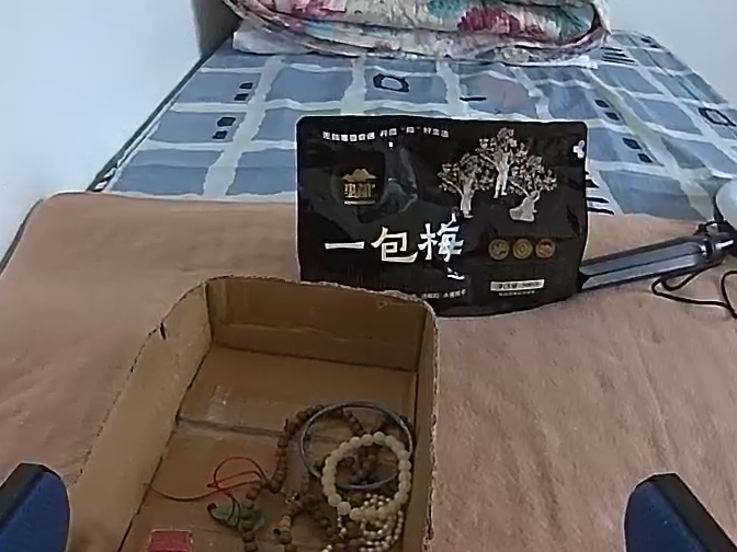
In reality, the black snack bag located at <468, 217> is 15.4 cm wide.
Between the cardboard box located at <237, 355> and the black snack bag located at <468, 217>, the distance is 20.9 cm.
